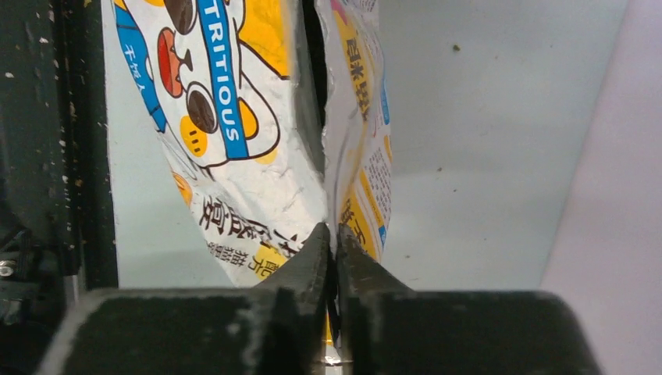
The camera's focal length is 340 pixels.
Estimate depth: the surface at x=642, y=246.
52.1 centimeters
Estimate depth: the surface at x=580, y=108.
55.5 centimeters
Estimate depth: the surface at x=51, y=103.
28.4 centimeters
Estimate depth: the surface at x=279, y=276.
8.6 centimeters
